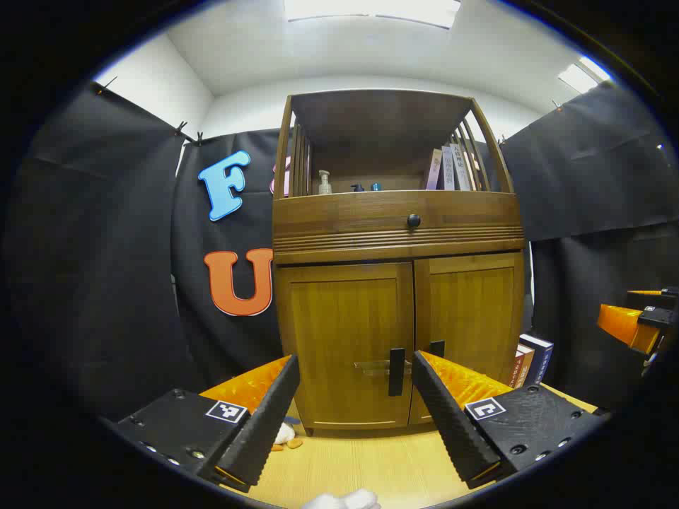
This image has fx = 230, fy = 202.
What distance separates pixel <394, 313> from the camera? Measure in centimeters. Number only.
39.5
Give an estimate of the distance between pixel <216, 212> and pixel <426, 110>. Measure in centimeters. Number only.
86.7
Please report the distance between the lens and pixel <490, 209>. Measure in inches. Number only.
15.1
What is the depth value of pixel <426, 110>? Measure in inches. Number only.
20.7
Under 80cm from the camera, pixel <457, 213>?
Yes.
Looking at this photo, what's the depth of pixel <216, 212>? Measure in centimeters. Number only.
80.8
